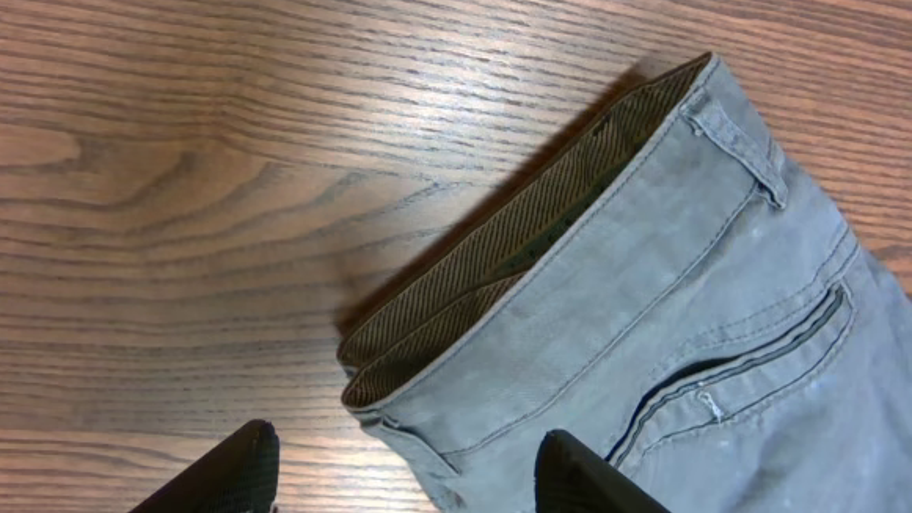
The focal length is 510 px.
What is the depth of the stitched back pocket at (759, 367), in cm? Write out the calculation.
Actual span ≈ 12.9 cm
Edge pixels: (612, 447), (851, 318)
Span in pixels = √((851 − 612)² + (447 − 318)²) = 272 px
Depth = focal length × actual span / span in pixels = 510 × 12.9 / 272 = 24.2 cm
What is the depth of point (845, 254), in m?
0.229
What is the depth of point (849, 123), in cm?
22.2
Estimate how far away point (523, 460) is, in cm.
20.7
